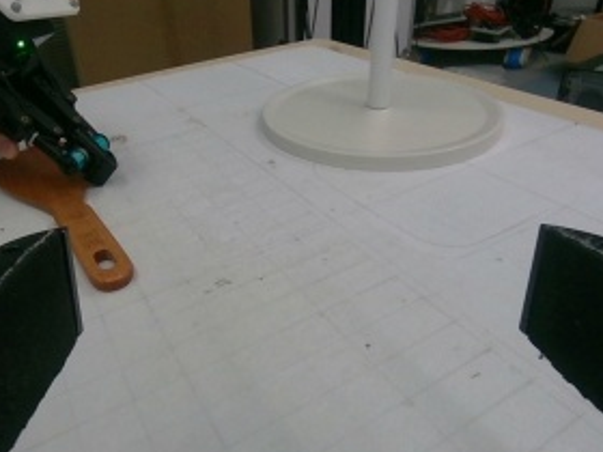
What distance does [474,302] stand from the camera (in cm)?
23.5

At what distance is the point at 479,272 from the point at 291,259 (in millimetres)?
98

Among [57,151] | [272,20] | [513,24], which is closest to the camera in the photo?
[57,151]

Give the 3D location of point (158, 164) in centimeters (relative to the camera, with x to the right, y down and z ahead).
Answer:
(-11.6, -5.0, 36.7)

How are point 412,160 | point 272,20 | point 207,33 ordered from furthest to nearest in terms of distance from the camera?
1. point 272,20
2. point 207,33
3. point 412,160

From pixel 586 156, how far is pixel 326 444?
0.30 m

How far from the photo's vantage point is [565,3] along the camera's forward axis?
323.7 cm

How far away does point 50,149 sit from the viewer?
0.31m

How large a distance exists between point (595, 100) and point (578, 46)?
142.8cm

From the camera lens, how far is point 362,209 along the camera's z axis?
307 mm

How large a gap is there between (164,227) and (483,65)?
3.08 meters

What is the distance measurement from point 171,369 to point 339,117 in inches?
10.97

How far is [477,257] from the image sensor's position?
26.5cm

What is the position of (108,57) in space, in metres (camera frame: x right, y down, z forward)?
(-0.696, -0.611, 1.617)

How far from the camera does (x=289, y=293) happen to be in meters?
0.24

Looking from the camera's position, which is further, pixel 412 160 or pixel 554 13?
pixel 554 13

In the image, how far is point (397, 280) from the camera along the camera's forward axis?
24.8cm

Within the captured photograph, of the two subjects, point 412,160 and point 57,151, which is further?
point 412,160

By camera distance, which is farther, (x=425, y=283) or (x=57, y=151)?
(x=57, y=151)

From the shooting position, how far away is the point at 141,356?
20.4cm

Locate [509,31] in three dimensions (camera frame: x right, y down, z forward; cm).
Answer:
(124.5, -118.1, 297.3)

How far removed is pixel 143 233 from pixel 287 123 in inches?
6.78

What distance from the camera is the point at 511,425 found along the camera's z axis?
180 millimetres
